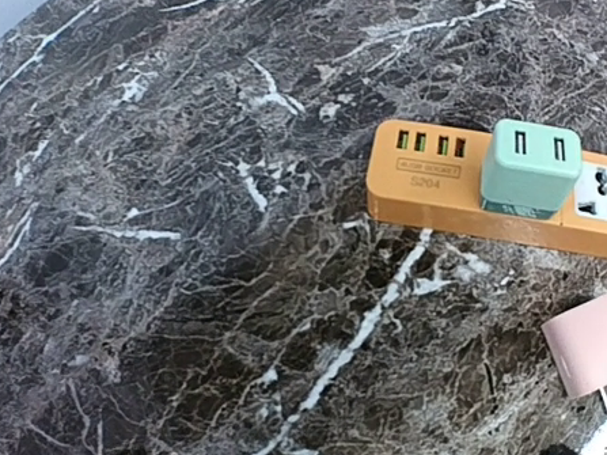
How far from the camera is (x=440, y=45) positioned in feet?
1.01

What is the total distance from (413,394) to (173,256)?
158 mm

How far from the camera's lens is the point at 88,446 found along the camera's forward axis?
0.766ft

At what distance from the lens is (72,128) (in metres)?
0.34

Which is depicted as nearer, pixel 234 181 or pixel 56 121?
pixel 234 181

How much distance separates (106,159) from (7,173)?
106mm

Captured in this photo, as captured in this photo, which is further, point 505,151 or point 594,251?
point 594,251

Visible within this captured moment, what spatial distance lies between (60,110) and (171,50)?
0.351 feet

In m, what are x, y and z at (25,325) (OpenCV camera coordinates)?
(-0.189, 0.065, 0.273)

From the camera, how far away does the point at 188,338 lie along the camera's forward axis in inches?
9.87

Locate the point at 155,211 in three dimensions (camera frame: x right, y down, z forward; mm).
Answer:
(-95, -10, 289)

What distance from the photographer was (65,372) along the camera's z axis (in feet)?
0.83

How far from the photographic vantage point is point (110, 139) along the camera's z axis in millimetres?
322

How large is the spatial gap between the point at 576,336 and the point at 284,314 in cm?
15.0

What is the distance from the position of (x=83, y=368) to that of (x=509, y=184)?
0.26 meters

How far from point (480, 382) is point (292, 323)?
0.10 meters

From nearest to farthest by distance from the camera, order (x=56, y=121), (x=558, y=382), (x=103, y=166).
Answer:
(x=558, y=382)
(x=103, y=166)
(x=56, y=121)

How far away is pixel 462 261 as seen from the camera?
24.1 cm

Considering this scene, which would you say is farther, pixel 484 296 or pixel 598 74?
pixel 598 74

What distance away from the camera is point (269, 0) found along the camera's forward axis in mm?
357

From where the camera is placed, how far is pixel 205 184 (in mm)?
290

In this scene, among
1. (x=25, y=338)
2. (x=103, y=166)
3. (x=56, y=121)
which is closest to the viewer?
(x=25, y=338)

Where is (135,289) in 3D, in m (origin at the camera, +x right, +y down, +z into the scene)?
(-0.102, 0.037, 0.269)
